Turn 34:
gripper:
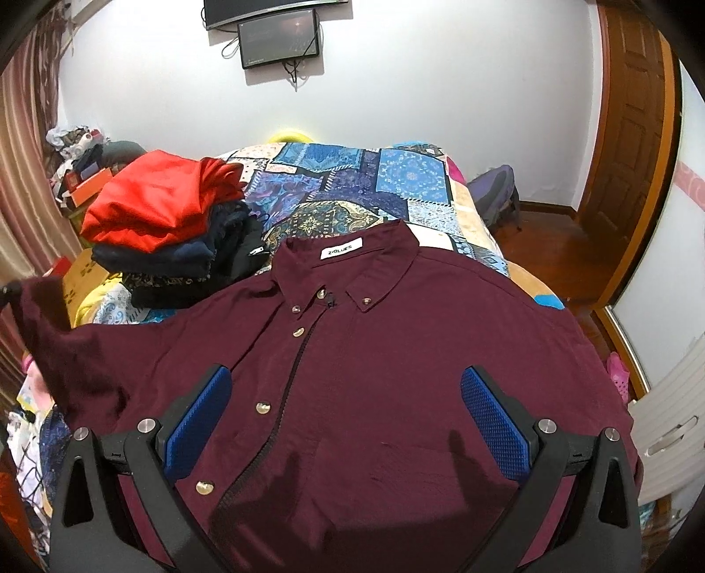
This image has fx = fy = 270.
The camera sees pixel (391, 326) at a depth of 25.3 cm.
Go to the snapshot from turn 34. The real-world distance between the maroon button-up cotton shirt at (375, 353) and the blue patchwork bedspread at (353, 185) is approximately 51.4 cm.
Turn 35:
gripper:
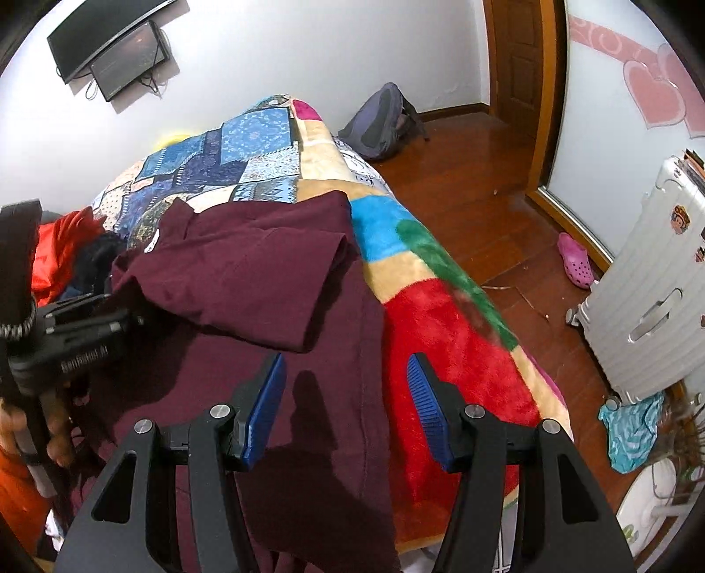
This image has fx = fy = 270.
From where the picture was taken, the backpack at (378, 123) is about 117.4 cm away.
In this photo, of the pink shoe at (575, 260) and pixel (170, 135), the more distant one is pixel (170, 135).
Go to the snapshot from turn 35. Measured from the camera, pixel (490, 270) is 83.2 cm away.
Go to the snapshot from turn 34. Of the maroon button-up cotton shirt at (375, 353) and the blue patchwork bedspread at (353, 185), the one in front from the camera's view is the maroon button-up cotton shirt.
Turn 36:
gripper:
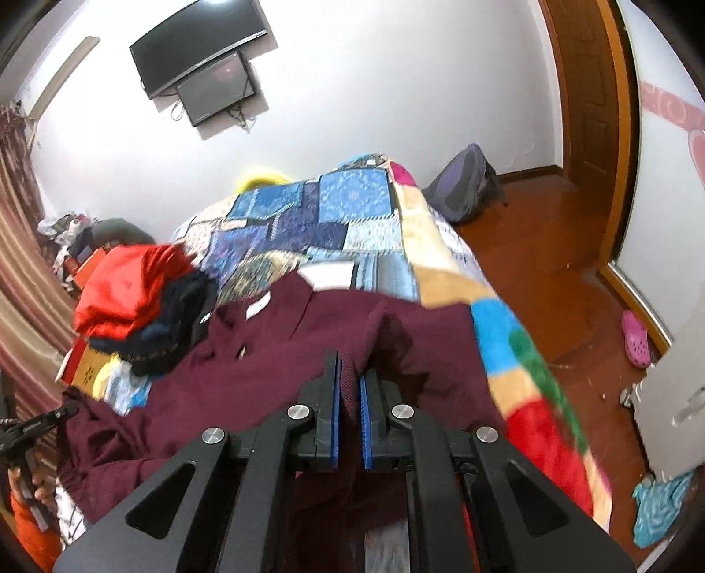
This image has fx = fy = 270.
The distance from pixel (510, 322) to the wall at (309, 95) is 138.1 cm.
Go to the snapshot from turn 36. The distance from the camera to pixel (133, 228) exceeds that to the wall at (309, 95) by 19.1 cm.
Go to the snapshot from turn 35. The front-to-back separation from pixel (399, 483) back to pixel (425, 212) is 92.2 cm.
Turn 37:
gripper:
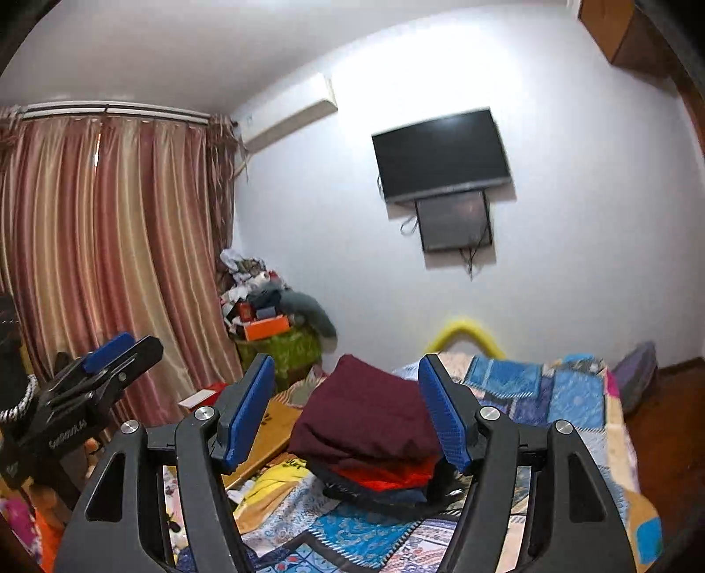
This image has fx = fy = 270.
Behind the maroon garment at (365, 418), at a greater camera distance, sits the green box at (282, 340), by 120.4 cm.
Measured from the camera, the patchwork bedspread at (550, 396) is 54.2 cm away.
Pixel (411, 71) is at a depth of 120.7 cm.
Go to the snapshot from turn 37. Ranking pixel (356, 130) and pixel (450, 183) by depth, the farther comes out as pixel (356, 130).
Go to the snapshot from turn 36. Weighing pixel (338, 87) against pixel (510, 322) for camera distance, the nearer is pixel (510, 322).
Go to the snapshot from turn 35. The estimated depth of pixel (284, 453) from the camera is 11.0 cm.
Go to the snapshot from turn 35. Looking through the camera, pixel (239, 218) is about 27.9 cm away.
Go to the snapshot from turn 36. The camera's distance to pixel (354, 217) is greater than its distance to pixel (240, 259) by 11.0 cm.
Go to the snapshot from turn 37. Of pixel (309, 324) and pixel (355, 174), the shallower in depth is pixel (355, 174).
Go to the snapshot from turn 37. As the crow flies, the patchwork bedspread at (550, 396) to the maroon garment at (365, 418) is 54.9 cm.
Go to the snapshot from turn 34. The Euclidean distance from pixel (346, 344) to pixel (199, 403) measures 17.1 cm.
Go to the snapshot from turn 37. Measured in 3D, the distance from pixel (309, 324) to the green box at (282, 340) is 25.3 cm.
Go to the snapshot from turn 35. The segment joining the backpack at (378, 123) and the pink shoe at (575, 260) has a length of 108.7 cm.
